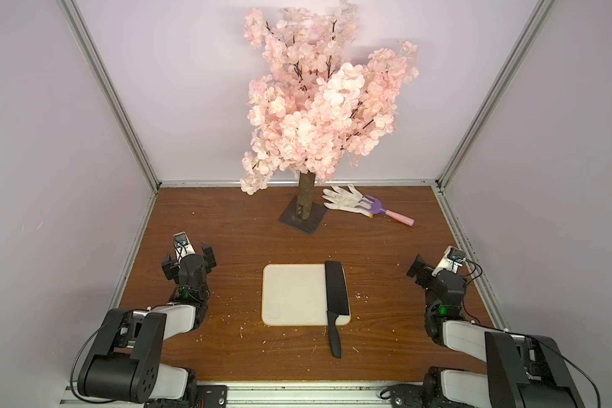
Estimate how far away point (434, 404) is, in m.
0.681
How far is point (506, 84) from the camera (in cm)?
91.0
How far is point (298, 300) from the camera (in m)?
0.909
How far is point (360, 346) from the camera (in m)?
0.834
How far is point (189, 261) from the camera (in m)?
0.723
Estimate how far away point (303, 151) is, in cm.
70.5
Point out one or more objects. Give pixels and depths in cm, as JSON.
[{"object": "white work glove", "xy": [335, 197], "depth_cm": 118.7}, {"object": "pink cherry blossom tree", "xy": [312, 109], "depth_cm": 61.7}, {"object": "purple pink garden rake", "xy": [377, 207], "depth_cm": 113.6}]
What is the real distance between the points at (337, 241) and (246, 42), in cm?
67.9
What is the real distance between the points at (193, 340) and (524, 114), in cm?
125.4
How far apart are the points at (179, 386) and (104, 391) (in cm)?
22.9
